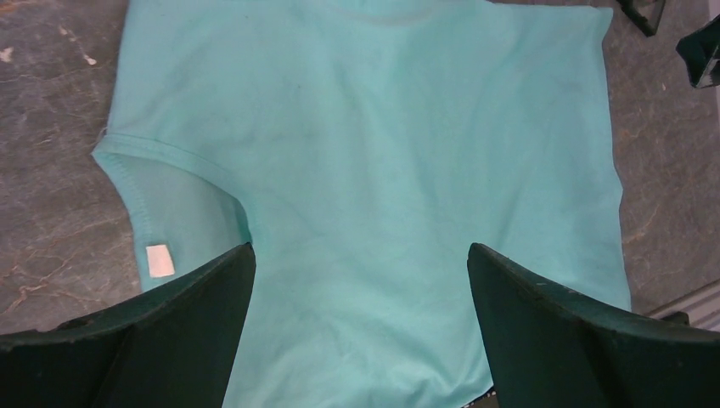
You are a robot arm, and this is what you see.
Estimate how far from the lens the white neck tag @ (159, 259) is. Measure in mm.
281 millimetres
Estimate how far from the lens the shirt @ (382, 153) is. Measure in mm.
362 millimetres
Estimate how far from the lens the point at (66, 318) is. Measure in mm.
263 millimetres
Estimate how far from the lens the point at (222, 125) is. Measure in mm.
301 millimetres
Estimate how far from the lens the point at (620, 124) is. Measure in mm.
511 millimetres
